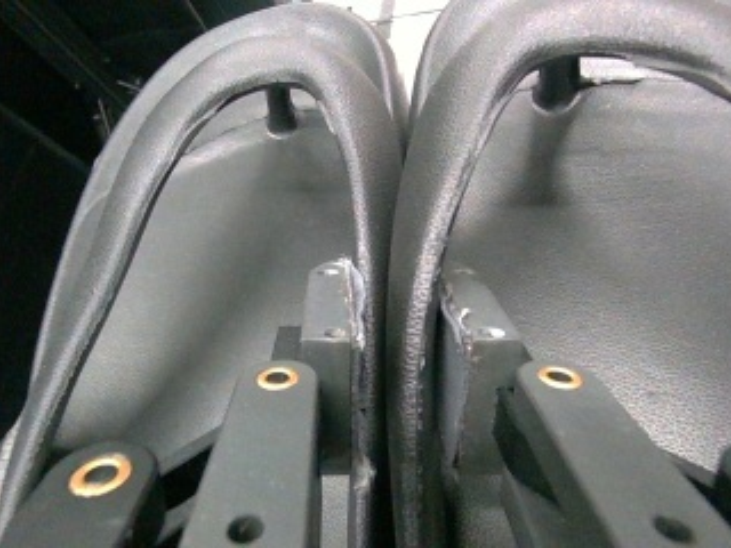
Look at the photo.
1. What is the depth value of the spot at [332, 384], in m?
0.079
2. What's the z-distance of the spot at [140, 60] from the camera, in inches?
48.6
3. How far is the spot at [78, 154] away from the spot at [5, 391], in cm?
61.1
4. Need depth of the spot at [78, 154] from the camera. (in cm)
126.5
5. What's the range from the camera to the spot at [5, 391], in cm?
111.3
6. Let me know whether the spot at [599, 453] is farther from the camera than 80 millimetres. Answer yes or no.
no
